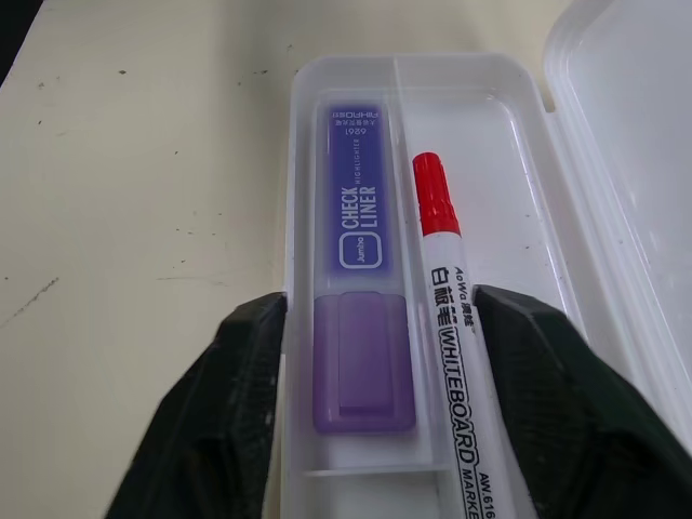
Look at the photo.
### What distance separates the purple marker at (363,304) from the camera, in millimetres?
114 mm

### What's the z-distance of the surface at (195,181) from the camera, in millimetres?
148 mm

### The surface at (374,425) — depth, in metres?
0.101 m

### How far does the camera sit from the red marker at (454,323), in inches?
4.5 in

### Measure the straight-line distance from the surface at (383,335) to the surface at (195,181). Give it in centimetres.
8.6 cm

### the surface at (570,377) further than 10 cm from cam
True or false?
False

